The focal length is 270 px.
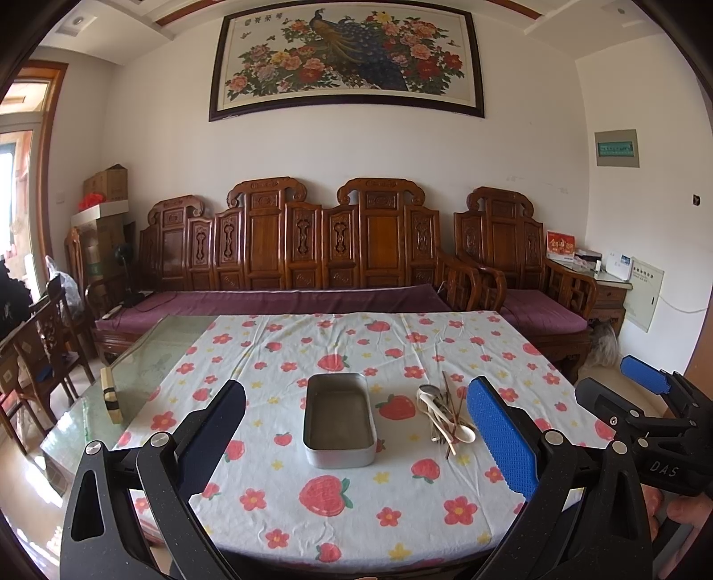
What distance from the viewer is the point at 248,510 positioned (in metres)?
0.309

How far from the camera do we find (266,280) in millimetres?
1598

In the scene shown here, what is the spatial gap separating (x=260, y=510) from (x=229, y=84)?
6.940 feet

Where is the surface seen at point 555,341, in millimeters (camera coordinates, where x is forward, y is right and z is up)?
(1078, 980, -182)

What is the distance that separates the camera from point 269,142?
143.0 cm

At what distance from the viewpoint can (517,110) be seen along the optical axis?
51.60 inches

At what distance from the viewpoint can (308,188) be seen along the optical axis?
1544 mm

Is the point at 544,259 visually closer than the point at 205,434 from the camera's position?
No

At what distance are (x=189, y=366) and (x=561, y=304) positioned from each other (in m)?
1.875

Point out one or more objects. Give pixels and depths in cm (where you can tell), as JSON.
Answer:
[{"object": "empty rectangular metal tin", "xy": [338, 422], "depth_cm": 50.7}, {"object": "cloth", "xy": [401, 499], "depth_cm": 34.3}, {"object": "carved wooden sofa", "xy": [285, 249], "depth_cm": 157.0}, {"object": "glass-topped table", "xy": [147, 365]}, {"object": "small wooden brush-like block", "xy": [110, 394]}]

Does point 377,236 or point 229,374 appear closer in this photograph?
point 229,374

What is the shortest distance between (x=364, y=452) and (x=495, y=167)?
1810 millimetres

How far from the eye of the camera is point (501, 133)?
138.7cm

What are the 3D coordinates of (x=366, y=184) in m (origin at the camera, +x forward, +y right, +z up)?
(1.503, 0.063, 0.698)

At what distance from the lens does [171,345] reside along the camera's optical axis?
755mm

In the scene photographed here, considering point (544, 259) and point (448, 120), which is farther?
point (544, 259)

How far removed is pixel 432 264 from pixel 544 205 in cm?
101.2

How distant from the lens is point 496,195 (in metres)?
1.506
